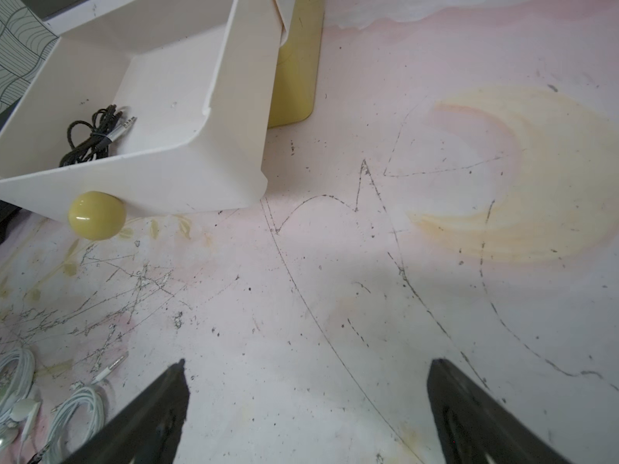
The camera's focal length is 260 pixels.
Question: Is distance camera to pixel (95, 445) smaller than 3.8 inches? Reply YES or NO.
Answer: YES

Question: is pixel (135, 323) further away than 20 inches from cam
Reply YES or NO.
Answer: NO

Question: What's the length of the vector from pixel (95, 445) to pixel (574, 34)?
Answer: 14.9 inches

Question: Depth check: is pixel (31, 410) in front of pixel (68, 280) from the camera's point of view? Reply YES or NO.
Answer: YES

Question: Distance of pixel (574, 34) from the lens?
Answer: 8.7 inches

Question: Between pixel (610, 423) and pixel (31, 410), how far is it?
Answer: 16.3 inches

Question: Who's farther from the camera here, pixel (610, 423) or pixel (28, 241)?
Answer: pixel (28, 241)

